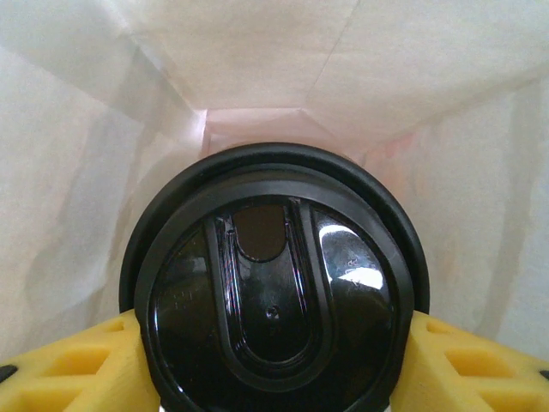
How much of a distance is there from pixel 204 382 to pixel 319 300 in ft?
0.11

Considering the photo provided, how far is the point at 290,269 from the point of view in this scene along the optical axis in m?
0.08

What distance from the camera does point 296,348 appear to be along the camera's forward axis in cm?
8.2

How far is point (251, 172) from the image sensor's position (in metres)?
0.08

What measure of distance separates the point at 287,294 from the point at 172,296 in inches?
1.09

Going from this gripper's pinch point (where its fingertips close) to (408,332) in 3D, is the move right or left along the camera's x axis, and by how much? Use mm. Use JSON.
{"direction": "right", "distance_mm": 33}

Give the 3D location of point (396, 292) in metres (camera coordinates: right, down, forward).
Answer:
(0.030, 0.021, 0.081)

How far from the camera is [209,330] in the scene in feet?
0.26

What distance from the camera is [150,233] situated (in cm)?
8.8

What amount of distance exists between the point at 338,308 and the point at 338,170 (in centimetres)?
3.4

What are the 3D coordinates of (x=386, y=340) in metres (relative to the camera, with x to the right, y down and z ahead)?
(0.028, 0.032, 0.081)

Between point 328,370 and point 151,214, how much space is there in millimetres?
59

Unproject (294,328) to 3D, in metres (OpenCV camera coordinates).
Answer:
(0.006, 0.030, 0.082)

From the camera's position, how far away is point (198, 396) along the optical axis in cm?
8.0

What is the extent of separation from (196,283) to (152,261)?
0.01 m

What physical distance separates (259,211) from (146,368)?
0.159ft

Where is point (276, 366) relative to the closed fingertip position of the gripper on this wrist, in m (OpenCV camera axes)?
(0.000, 0.004, -0.012)

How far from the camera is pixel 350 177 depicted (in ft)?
0.28

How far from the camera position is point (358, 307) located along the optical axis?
0.08 m

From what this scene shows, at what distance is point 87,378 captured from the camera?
0.06m

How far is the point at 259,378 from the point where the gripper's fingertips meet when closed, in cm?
1.6
